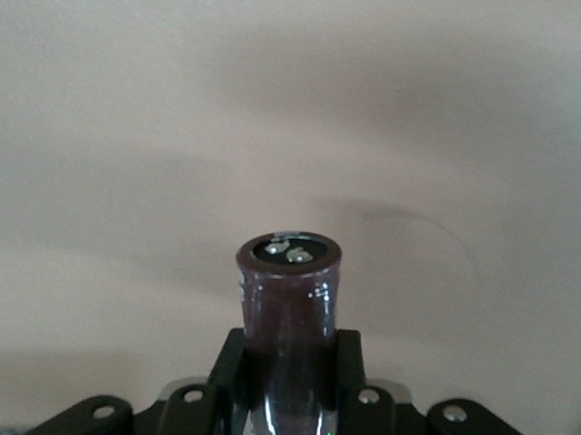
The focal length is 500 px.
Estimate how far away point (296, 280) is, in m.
0.13
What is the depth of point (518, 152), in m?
0.21
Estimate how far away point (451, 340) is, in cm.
23.6
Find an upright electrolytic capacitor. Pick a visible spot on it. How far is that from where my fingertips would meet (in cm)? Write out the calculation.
Where the fingertips would meet: pixel (292, 375), depth ≈ 16.4 cm
Upright electrolytic capacitor: pixel (289, 350), depth ≈ 13.5 cm
Ahead = object depth - fingertip depth = 13.5 - 16.4 = -2.9 cm
Right of the fingertips ≈ 0.1 cm
Down from the fingertips ≈ -1.8 cm
Straight-line distance = √(ahead² + right² + down²) = √((-2.9)² + 0.1² + (-1.8)²) = 3.4 cm
